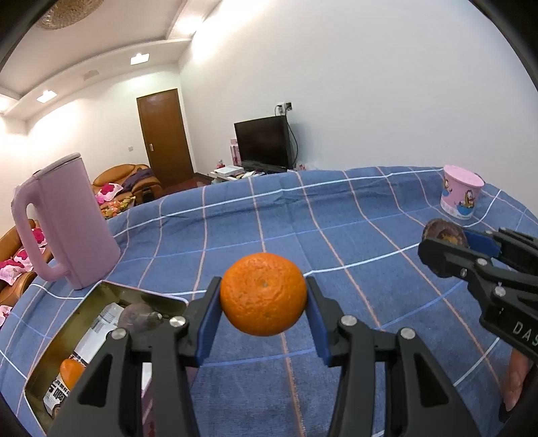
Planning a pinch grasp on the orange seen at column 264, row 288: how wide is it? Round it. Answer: roughly 4 cm
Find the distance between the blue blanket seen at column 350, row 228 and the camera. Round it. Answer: roughly 30 cm
